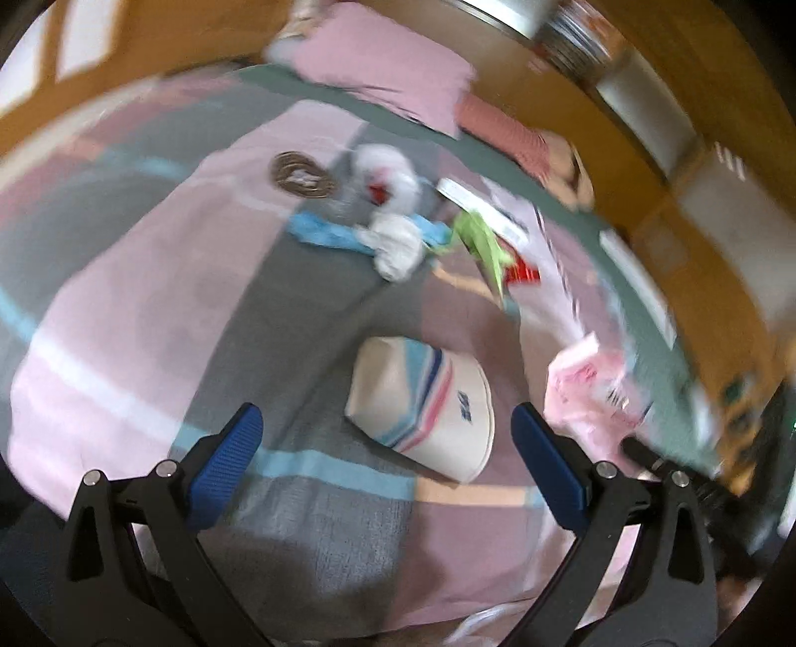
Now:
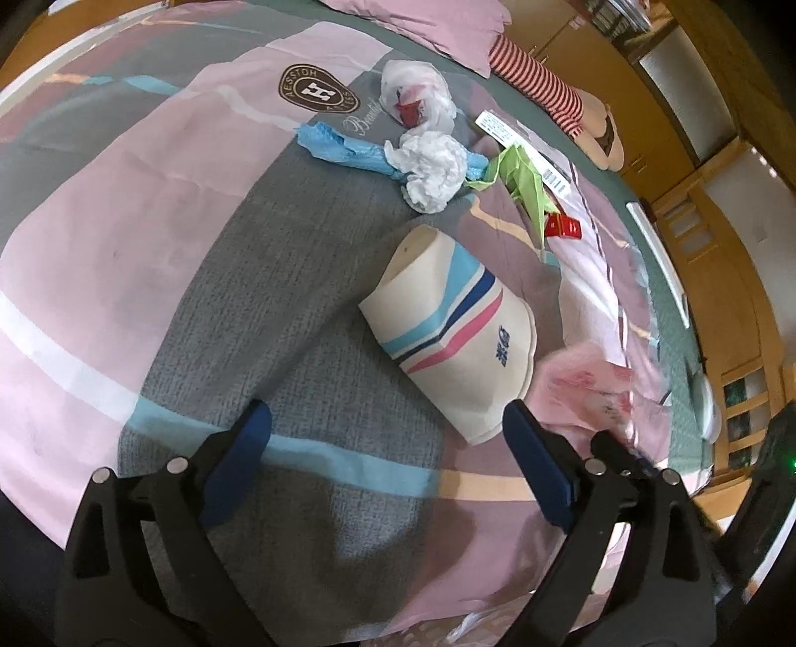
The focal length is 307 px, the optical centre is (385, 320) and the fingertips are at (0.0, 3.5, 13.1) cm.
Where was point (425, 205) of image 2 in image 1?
[391, 275]
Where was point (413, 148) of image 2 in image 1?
[378, 230]
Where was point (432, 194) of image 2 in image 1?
[396, 266]
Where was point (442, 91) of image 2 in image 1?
[406, 170]
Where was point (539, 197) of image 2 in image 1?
[494, 255]
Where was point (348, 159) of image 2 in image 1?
[330, 241]
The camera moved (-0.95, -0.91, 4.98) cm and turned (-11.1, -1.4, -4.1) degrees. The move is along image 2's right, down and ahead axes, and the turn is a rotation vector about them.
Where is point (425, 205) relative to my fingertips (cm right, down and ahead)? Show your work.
In image 1: (391, 275)
Lens distortion: too large to triangulate
Estimated depth: about 18.2 cm
Right of the camera: about 2.5 cm
Down from the camera: about -7.2 cm
Offset = (right, down, depth) - fingertips = (2.5, -7.2, 18.2) - (0.0, 3.5, 13.1) = (2.5, -10.7, 5.1) cm
Would closing now pinch that exact spot? no
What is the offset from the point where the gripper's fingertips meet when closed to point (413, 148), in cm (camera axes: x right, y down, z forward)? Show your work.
In image 1: (378, 230)
Lens distortion: too large to triangulate
Estimated depth: about 16.3 cm
Right of the camera: about 1.7 cm
Down from the camera: about -10.3 cm
Offset = (right, down, depth) - fingertips = (1.7, -10.3, 16.3) - (0.0, 3.5, 13.1) = (1.7, -13.8, 3.2) cm
Would closing now pinch that exact spot? no
